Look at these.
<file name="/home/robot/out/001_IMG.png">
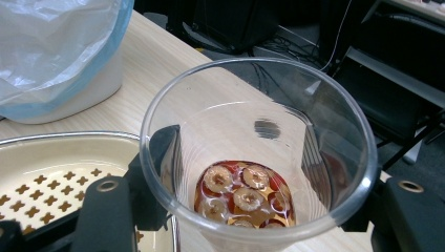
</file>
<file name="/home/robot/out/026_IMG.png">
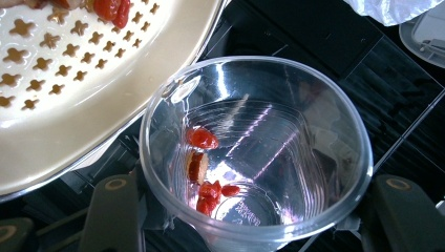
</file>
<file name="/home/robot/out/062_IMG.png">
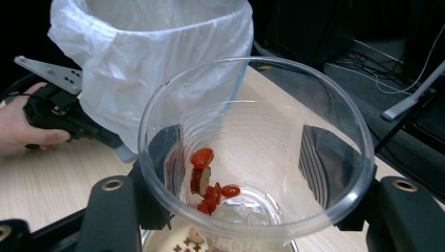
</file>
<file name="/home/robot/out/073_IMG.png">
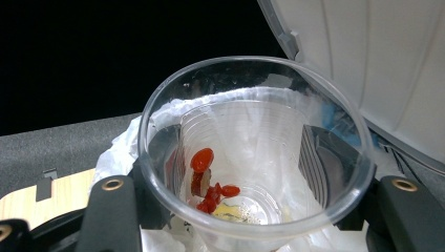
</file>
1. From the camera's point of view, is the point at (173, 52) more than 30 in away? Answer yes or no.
yes
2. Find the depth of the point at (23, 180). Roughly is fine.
The point at (23, 180) is at a depth of 41 in.
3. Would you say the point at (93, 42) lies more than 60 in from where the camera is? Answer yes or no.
no
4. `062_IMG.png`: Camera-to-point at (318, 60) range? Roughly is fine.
The distance from the camera to the point at (318, 60) is 68 in.
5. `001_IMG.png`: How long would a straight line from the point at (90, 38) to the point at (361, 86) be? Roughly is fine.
The point at (361, 86) lies at a distance from the point at (90, 38) of about 45 in.
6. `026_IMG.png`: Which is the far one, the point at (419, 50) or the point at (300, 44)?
Out of the point at (419, 50) and the point at (300, 44), the one further from the camera is the point at (300, 44).
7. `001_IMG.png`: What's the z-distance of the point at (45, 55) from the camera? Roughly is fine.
The point at (45, 55) appears at a camera distance of 10 in.
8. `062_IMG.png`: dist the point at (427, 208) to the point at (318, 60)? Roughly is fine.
A straight line from the point at (427, 208) to the point at (318, 60) would be 73 in long.
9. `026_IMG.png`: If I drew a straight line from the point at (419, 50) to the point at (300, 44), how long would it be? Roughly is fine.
The distance from the point at (419, 50) to the point at (300, 44) is 56 in.
